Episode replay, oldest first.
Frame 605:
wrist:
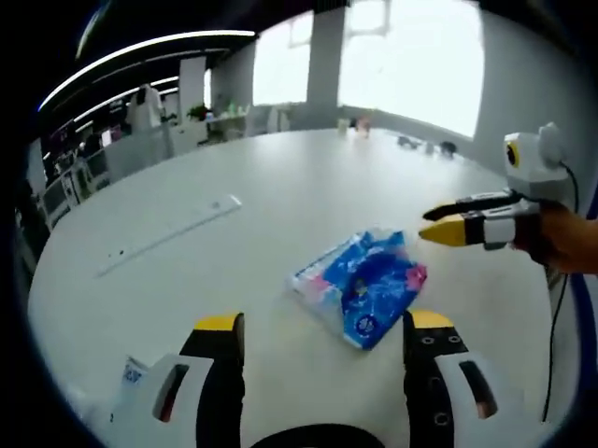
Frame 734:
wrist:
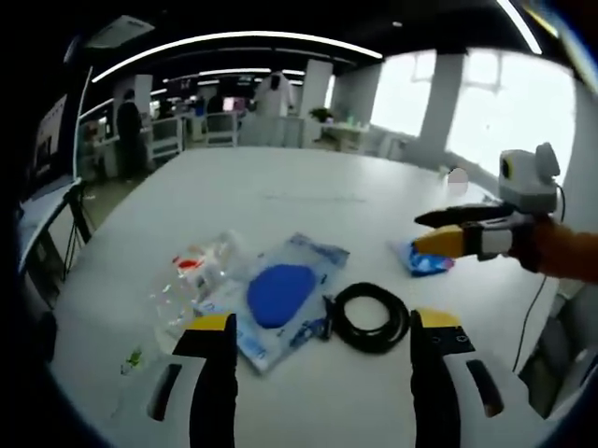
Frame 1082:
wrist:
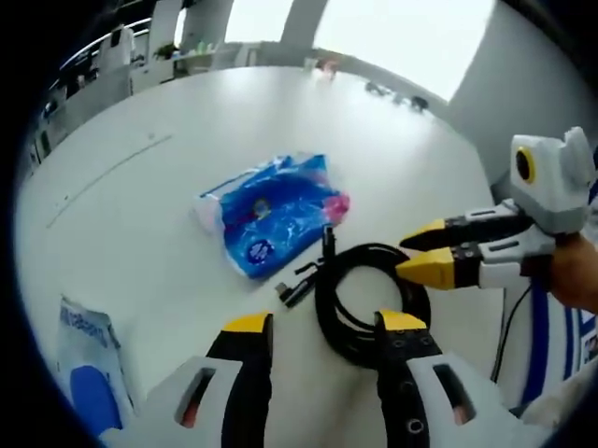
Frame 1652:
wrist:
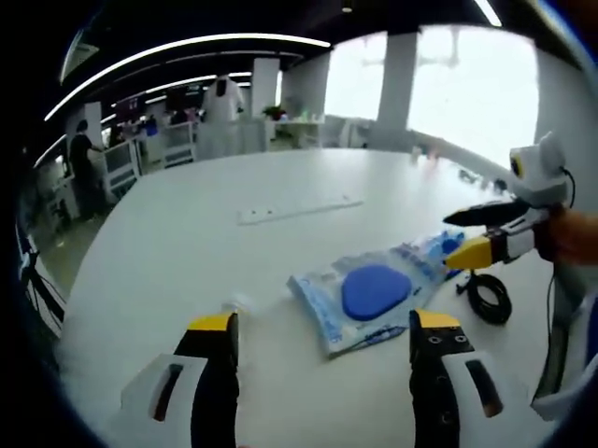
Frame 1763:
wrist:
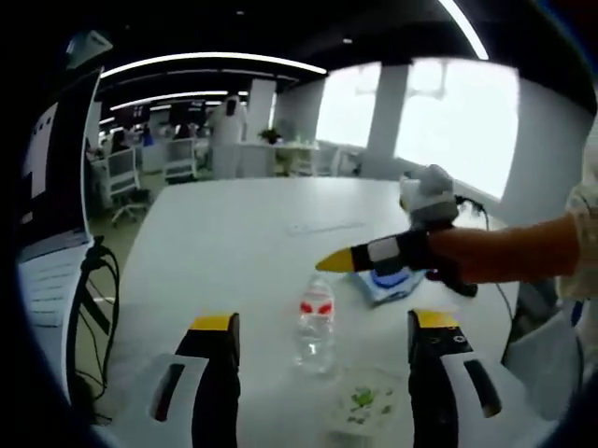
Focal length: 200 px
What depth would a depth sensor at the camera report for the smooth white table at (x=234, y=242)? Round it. 18 inches from the camera.
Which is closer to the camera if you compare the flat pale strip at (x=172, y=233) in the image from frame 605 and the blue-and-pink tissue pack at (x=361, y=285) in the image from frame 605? The blue-and-pink tissue pack, it seems.
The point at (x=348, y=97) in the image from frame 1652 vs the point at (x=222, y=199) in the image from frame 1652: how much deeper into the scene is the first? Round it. Roughly 107 inches.
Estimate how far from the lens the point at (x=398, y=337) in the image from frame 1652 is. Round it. The camera is 8 inches from the point at (x=398, y=337) in the image from frame 1652.
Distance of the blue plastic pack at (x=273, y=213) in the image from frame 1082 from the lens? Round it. The camera is 7 inches from the blue plastic pack at (x=273, y=213) in the image from frame 1082.
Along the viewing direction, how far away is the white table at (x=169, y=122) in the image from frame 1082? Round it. 10 inches.
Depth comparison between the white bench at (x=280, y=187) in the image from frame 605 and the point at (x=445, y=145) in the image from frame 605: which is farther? I'd go with the point at (x=445, y=145) in the image from frame 605.
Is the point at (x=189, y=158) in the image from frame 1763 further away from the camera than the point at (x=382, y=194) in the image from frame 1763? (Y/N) Y
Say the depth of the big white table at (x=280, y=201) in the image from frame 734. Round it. 19 inches.
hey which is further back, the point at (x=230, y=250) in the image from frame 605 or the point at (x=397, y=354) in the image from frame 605 The point at (x=230, y=250) in the image from frame 605 is the more distant one.
